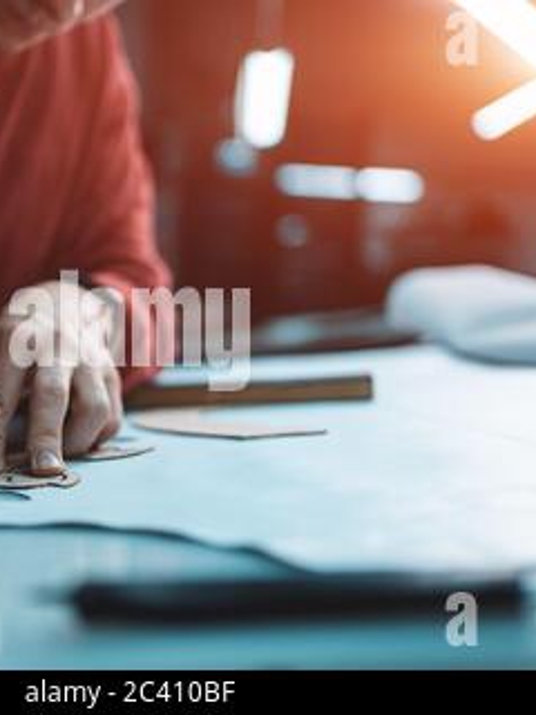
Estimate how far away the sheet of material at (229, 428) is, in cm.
57.3
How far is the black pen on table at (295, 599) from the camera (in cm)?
25.9
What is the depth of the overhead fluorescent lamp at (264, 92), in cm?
241.6
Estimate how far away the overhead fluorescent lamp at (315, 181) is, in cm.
357.8
